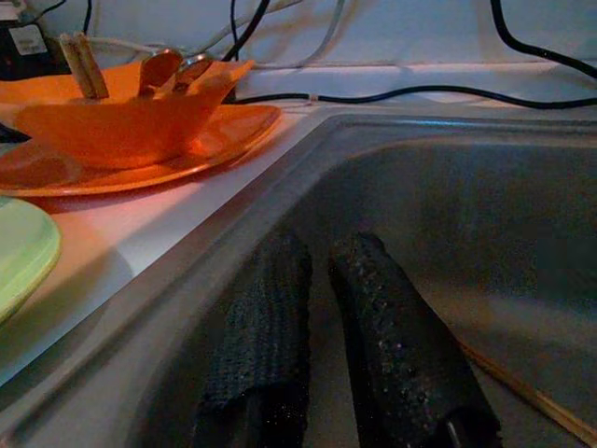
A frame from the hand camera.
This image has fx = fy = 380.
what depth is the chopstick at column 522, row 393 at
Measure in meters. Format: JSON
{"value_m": 0.290}
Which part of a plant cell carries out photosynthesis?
The chloroplast
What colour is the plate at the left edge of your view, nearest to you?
Light green
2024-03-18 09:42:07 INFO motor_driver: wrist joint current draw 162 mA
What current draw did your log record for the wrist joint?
The log recorded a wrist joint current draw of 162 mA.
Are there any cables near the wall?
Yes, several cables run along the wall behind the counter.
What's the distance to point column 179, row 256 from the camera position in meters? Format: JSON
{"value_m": 0.167}
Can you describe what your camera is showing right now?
My two dark, textured gripper fingers reach into a metal sink, with dishes and utensils on the white counter to the left and cables running along the wall behind.
